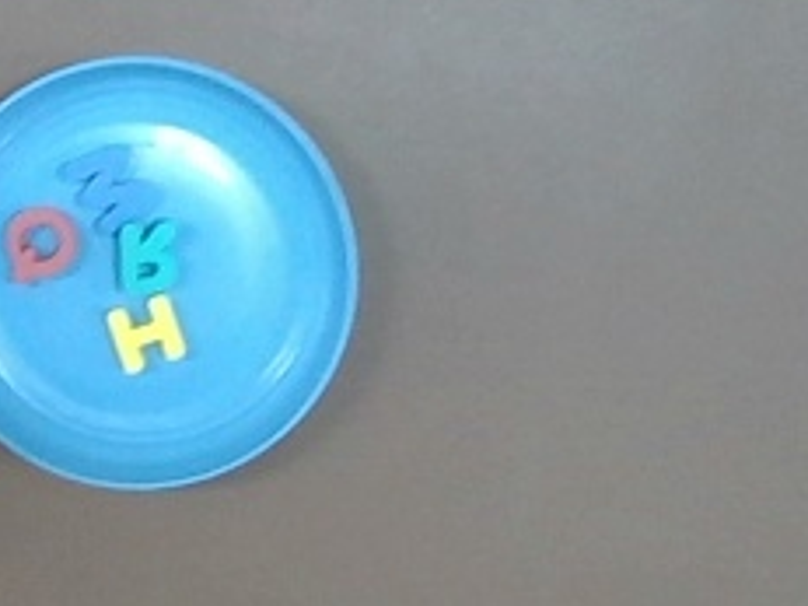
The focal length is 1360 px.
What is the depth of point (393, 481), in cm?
65.0
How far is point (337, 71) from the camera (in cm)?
62.7
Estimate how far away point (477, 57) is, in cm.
62.7
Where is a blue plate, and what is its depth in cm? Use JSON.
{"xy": [138, 260], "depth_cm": 62.8}
